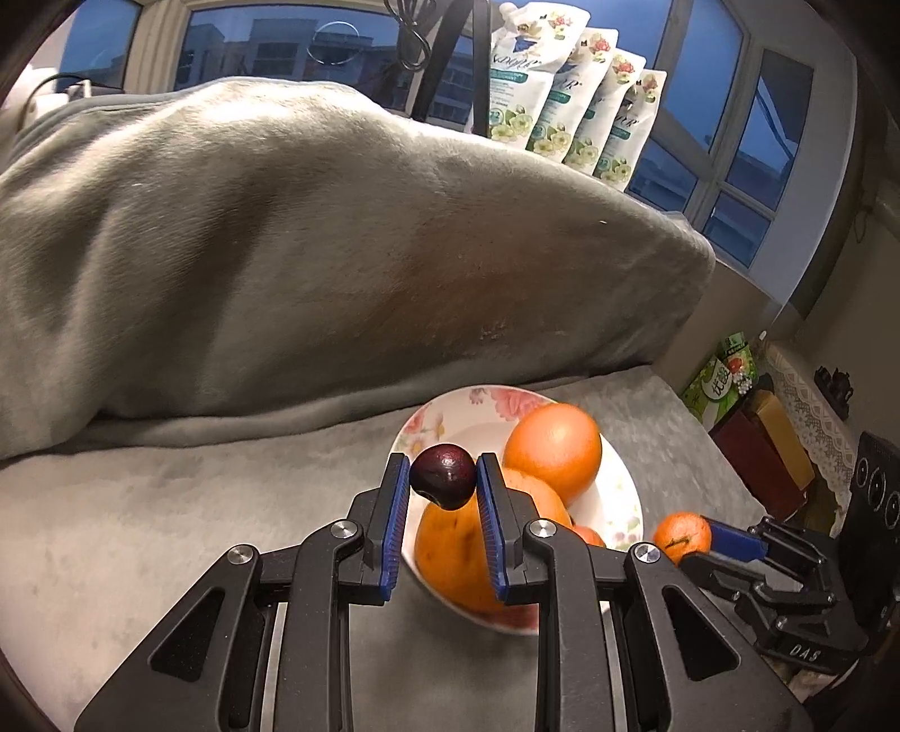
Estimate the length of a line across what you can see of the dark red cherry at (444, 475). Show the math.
True size ≈ 2.1 cm
Opposite edges: (429, 500), (461, 448)
Apparent size = √((461 - 429)² + (500 - 448)²) = 61 px
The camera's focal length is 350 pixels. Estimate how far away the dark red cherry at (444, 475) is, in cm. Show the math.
Depth = focal length × true size / apparent size = 350 × 2.1 / 61 = 12.0 cm
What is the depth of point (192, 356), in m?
0.17
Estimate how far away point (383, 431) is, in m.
0.24
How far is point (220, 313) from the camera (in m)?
0.16
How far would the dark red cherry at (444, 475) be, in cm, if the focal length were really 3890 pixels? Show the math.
Depth = focal length × true size / apparent size = 3890 × 2.1 / 61 = 133.9 cm
